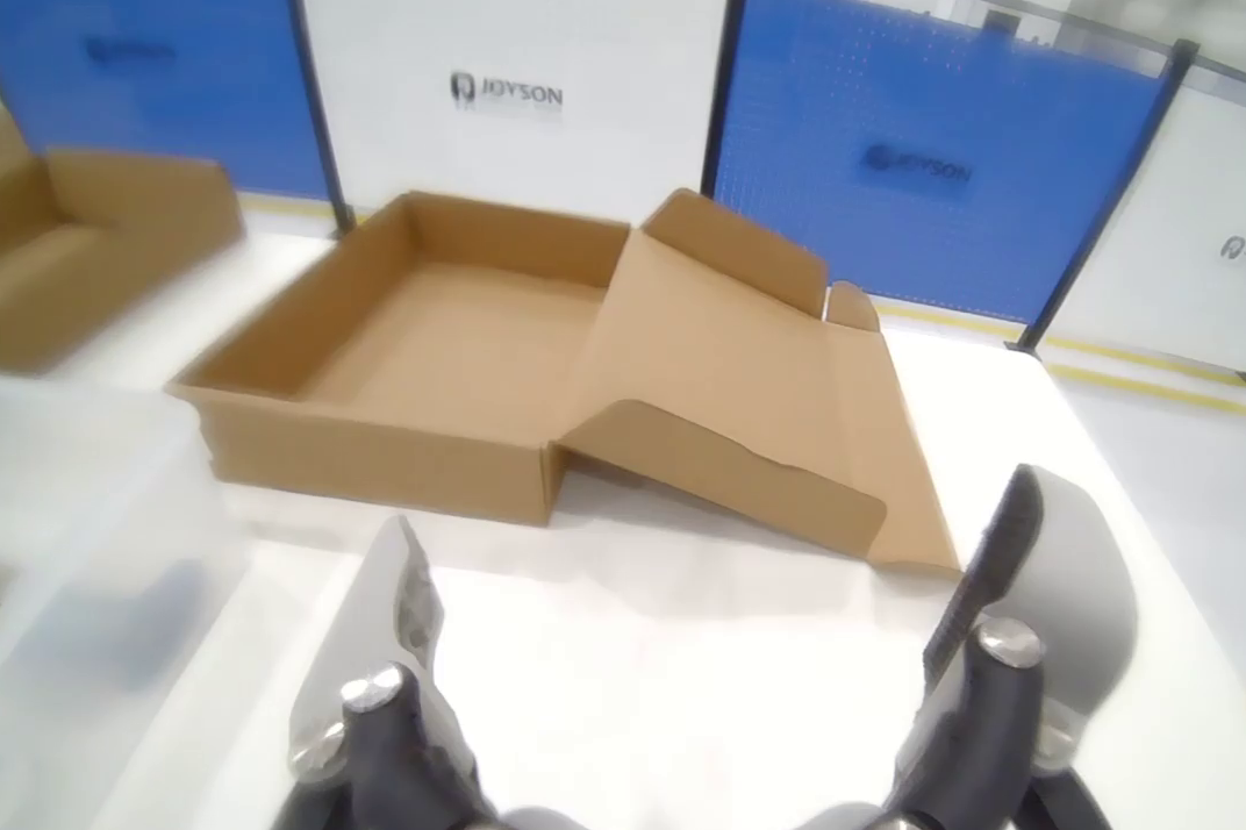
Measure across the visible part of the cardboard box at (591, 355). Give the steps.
Actual size ≈ 49.0 cm
Opposite edges: (257, 316), (899, 391)
Size in pixels = √((899 − 257)² + (391 − 316)²) = 646 px
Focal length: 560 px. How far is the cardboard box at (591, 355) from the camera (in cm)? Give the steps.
Distance from the camera = focal length × actual size / size in pixels = 560 × 49.0 / 646 = 42.5 cm
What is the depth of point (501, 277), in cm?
54.1
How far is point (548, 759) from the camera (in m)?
0.253
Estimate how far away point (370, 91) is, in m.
1.994
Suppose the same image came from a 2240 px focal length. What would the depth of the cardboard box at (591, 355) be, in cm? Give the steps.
Distance from the camera = focal length × actual size / size in pixels = 2240 × 49.0 / 646 = 169.9 cm
